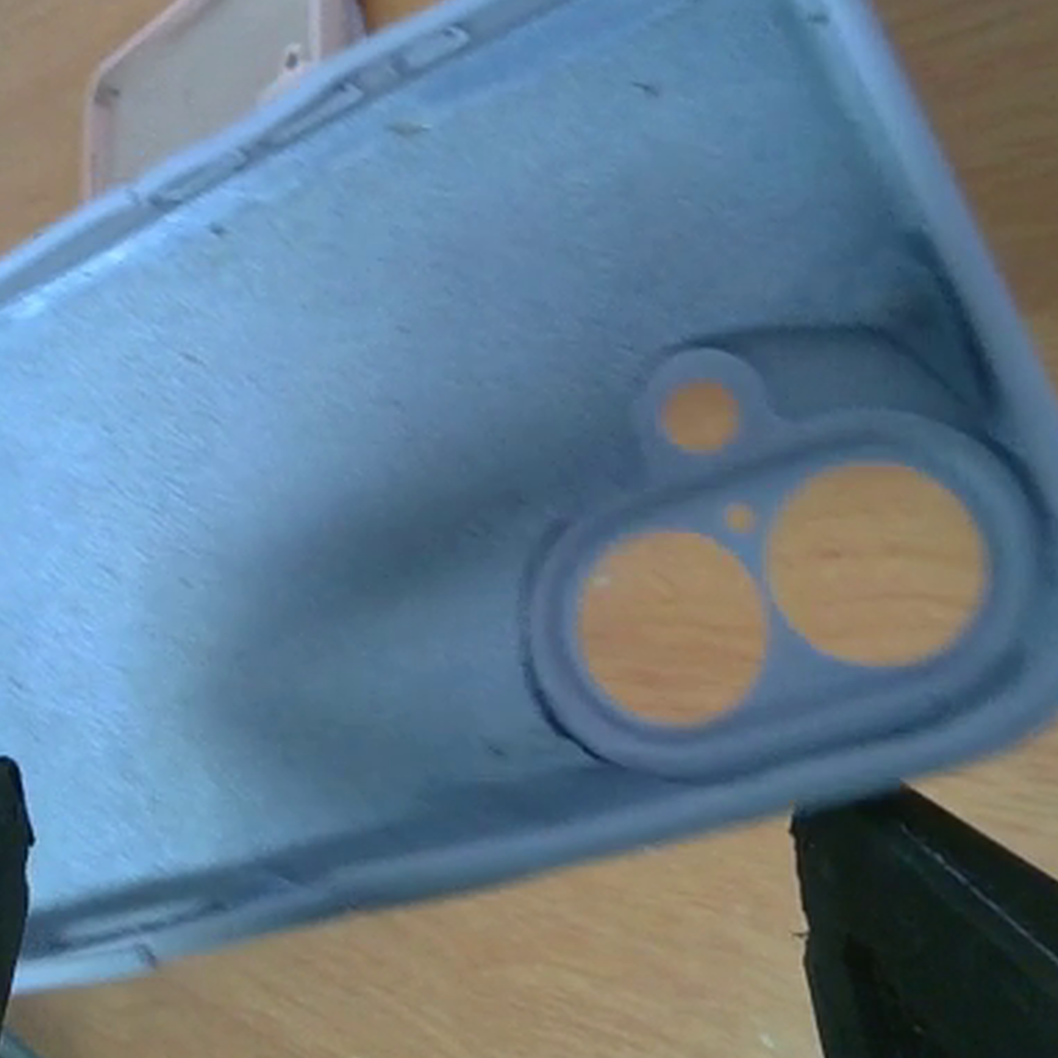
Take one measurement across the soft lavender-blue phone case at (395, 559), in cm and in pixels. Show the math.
Physical span ≈ 7.4 cm
Opposite edges: (198, 145), (543, 869)
Span in pixels = √((543 − 198)² + (869 − 145)²) = 802 px
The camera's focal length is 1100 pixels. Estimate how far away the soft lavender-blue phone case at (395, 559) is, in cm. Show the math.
Depth = focal length × physical span ÷ span in pixels = 1100 × 7.4 ÷ 802 = 10.1 cm
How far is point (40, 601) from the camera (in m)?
0.12
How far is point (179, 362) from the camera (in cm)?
11.3
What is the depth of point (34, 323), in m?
0.12
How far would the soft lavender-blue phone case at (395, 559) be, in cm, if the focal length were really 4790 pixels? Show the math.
Depth = focal length × physical span ÷ span in pixels = 4790 × 7.4 ÷ 802 = 44.2 cm
